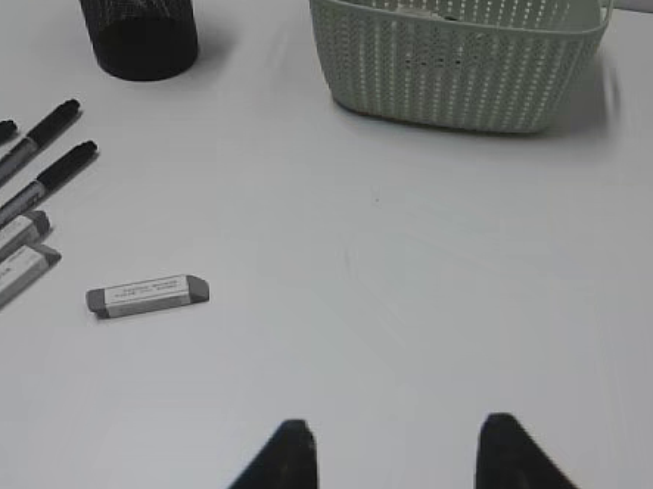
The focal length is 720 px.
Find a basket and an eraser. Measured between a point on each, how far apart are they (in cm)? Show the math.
Basket: pixel (485, 64), depth: about 45.4 cm
Eraser: pixel (180, 290), depth: about 38.8 cm
Gap across the image: about 22.4 cm
Depth gap = 45.4 - 38.8 = 6.6 cm
Distance = sqrt(gap across the image^2 + depth gap^2) = sqrt(22.4^2 + 6.6^2) = 23.4 cm
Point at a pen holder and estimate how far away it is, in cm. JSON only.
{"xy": [145, 40], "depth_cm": 49.8}
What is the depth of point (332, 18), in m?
0.451
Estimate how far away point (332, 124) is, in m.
0.501
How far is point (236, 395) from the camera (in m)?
0.363
